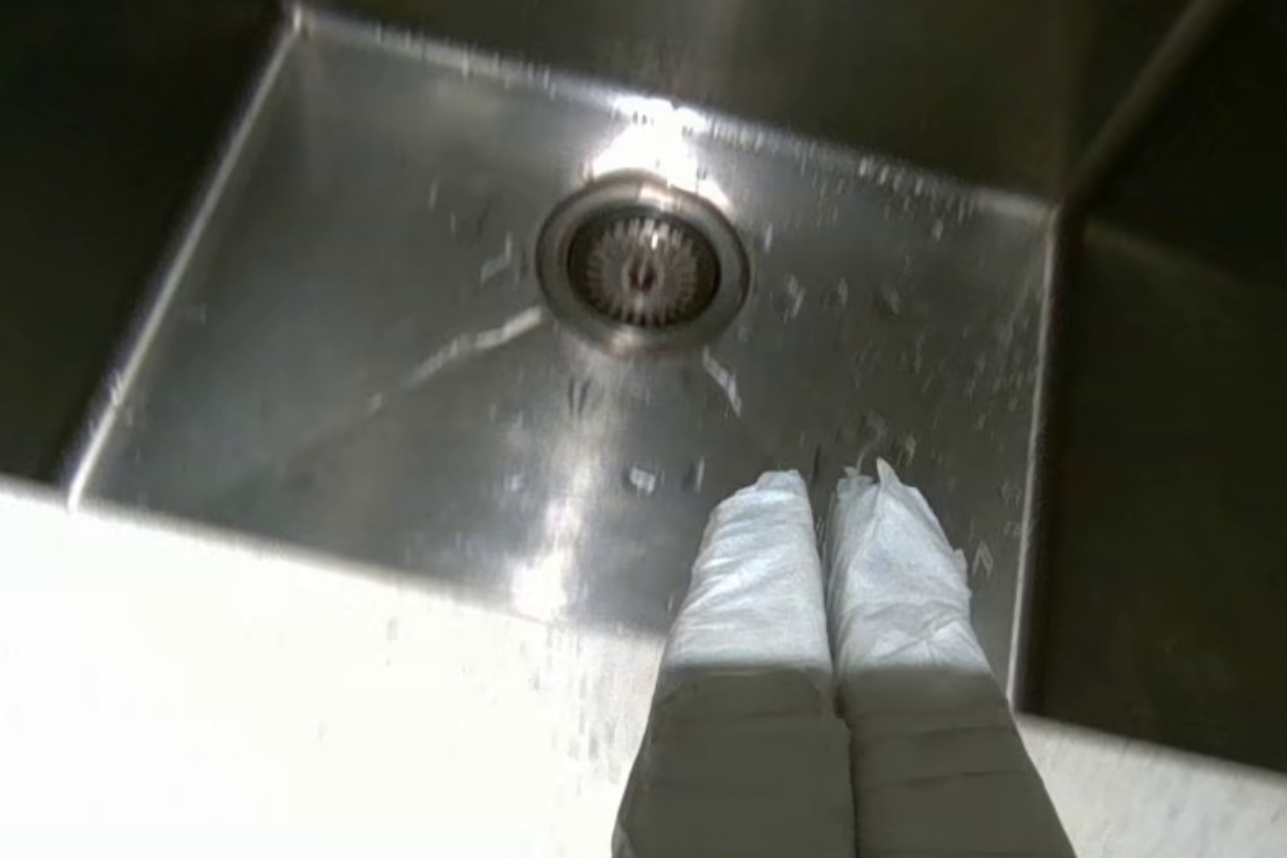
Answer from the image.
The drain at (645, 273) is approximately 12 centimeters in width.
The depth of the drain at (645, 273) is 60 centimeters.
